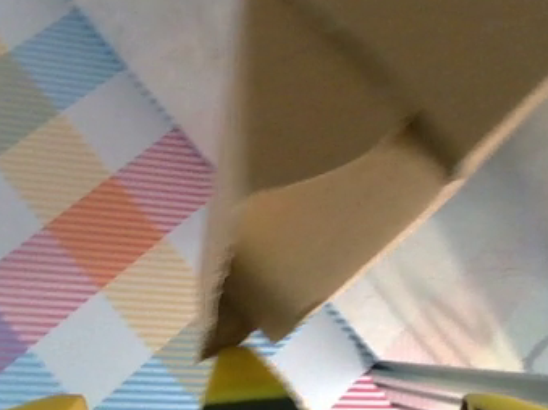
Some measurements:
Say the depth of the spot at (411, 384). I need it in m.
0.635 m.
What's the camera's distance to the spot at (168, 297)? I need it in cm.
67.4 cm.
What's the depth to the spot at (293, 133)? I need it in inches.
3.6 in.
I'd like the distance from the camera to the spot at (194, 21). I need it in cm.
45.8 cm.
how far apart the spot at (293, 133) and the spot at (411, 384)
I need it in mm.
591 mm.
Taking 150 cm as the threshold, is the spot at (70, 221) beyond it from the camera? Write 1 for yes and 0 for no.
0
